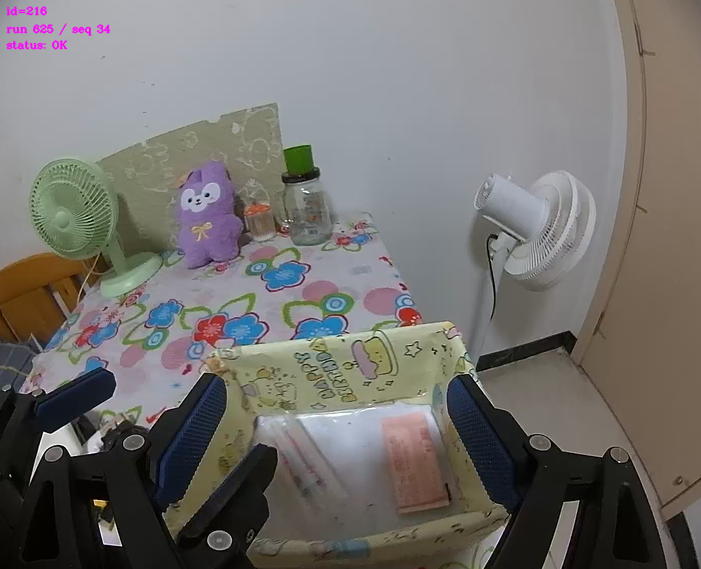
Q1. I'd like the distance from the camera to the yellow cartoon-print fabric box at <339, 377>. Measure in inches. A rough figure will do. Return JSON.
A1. {"estimate_in": 10}

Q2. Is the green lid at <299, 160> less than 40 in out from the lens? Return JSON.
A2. {"estimate": true}

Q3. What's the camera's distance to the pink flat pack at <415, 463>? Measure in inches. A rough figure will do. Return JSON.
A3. {"estimate_in": 8}

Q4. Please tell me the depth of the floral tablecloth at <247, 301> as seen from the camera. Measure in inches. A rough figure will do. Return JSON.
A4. {"estimate_in": 18}

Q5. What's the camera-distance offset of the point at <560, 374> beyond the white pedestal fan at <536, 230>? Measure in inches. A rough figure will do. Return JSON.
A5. {"estimate_in": 19}

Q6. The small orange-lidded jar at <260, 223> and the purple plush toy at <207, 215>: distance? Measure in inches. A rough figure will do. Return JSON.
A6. {"estimate_in": 4}

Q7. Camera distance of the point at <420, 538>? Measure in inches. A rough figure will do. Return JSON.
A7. {"estimate_in": 4}

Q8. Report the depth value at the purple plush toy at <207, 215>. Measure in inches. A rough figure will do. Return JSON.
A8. {"estimate_in": 22}

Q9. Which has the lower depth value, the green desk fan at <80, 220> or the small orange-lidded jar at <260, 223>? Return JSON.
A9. {"estimate": "green desk fan"}

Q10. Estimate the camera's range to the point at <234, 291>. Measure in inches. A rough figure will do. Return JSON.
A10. {"estimate_in": 19}

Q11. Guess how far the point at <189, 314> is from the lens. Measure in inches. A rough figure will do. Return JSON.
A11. {"estimate_in": 18}

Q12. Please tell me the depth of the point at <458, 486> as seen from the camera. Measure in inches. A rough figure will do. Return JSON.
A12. {"estimate_in": 8}

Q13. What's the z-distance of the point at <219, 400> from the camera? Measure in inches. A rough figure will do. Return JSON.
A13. {"estimate_in": 4}

